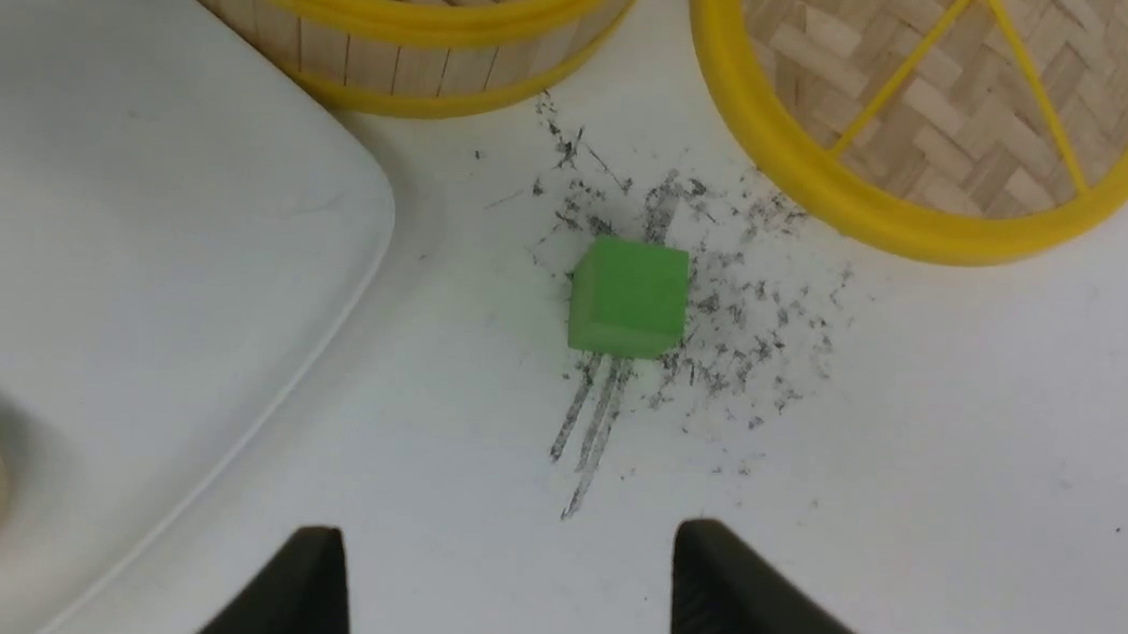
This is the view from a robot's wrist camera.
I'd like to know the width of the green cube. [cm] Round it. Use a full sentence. To grasp the green cube, the gripper must open about 4 centimeters.
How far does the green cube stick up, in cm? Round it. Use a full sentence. The green cube stands 4 centimeters high.
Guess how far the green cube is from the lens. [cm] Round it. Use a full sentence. The camera is separated from the green cube by 35 centimeters.
